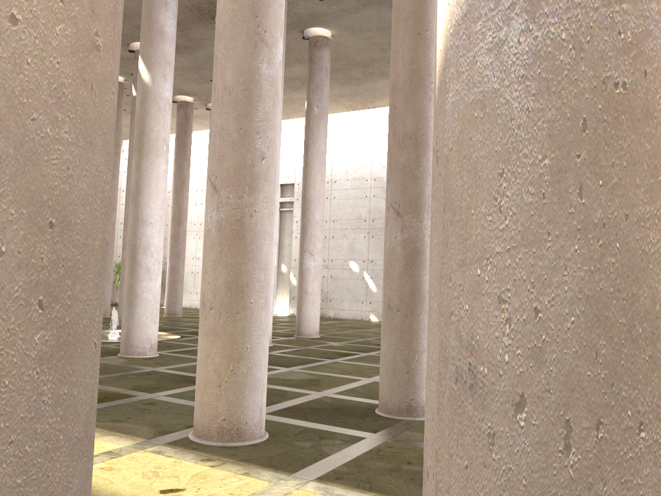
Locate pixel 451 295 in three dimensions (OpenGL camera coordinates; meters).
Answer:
(0.37, -0.14, -1.73)

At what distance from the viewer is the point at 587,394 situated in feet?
4.87

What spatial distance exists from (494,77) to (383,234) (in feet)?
90.1

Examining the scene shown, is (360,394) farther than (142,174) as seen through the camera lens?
No

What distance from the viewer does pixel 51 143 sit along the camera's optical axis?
6.09 ft

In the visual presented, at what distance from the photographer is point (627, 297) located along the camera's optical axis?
1500 mm

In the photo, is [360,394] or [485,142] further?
[360,394]

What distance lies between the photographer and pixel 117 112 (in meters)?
25.0

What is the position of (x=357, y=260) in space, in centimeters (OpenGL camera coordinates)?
(139, -65, -2965)

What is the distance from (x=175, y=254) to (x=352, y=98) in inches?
435

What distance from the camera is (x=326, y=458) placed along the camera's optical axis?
575 cm

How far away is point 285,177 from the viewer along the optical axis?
106 ft

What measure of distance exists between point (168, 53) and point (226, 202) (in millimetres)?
8377

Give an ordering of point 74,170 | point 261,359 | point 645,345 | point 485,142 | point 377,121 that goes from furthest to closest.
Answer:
point 377,121 → point 261,359 → point 74,170 → point 485,142 → point 645,345

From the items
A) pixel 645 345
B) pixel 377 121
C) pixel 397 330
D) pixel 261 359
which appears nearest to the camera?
pixel 645 345

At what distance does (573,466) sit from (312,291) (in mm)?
17665

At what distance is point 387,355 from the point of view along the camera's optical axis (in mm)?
7848

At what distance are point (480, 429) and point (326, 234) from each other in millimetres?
29078

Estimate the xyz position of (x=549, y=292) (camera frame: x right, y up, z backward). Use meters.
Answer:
(0.58, -0.12, -1.53)

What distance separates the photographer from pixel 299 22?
19.2 meters

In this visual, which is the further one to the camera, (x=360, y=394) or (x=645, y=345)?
(x=360, y=394)

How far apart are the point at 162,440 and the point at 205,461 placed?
2.89ft

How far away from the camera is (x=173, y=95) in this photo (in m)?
27.3
